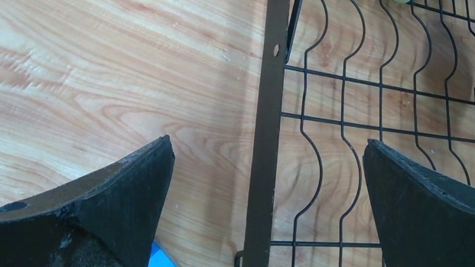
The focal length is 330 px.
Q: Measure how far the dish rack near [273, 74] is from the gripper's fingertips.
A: I'd put it at 7.8 centimetres.
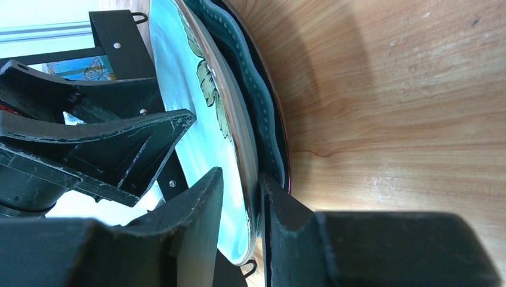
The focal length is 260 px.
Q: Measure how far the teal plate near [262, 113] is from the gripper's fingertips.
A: I'd put it at 3.7 centimetres.
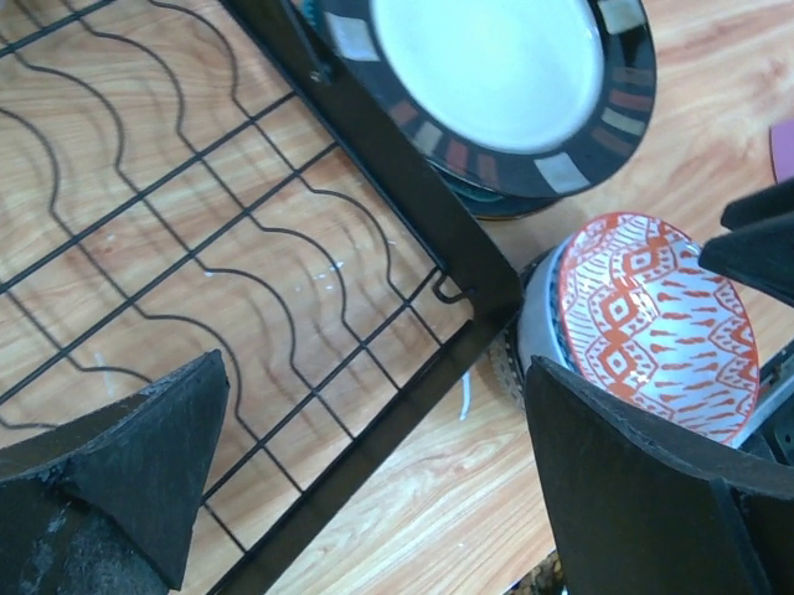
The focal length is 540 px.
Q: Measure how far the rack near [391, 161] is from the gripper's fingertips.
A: I'd put it at 15.9 centimetres.
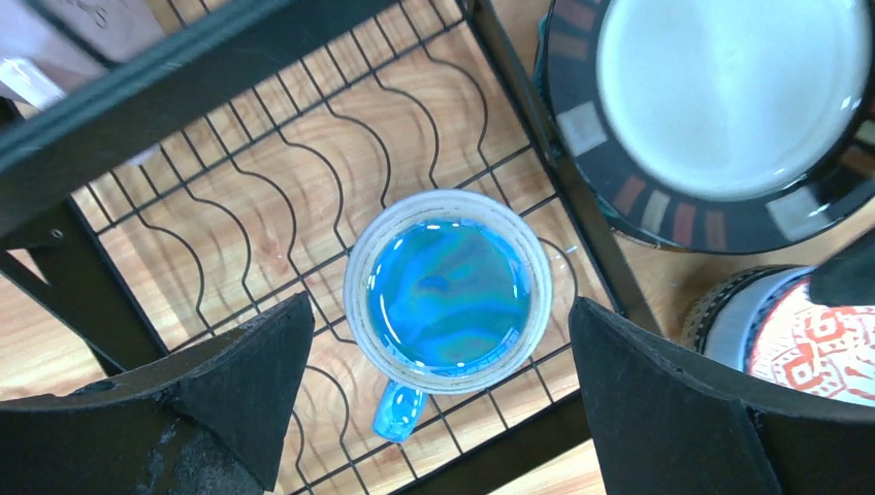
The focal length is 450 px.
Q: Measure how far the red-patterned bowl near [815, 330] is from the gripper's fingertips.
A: I'd put it at 22.9 centimetres.
